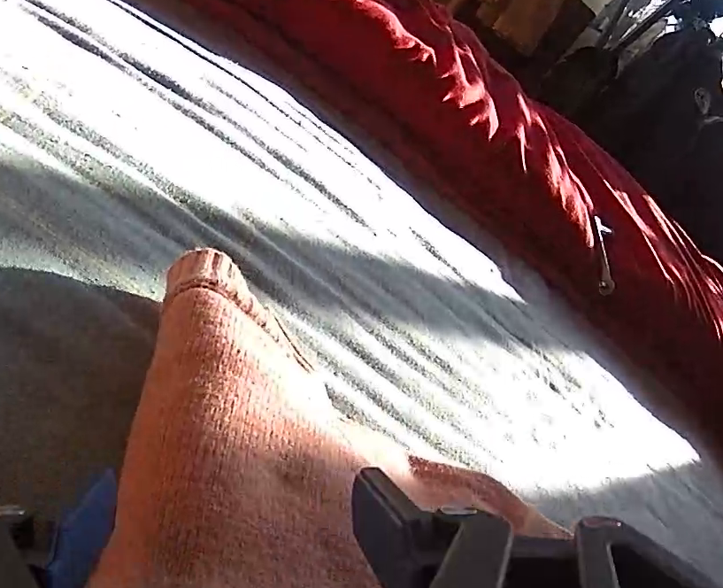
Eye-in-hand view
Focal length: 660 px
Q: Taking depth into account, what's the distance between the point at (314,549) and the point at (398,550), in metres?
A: It's about 0.071 metres.
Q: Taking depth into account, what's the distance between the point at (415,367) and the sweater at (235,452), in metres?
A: It's about 0.249 metres.
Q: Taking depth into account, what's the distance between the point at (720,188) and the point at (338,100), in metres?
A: It's about 1.835 metres.
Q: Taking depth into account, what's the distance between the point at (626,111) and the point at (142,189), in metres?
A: It's about 1.578 metres.
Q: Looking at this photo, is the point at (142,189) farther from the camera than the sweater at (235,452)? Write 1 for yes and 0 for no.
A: 1
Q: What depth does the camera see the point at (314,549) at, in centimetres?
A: Roughly 17.2 centimetres.
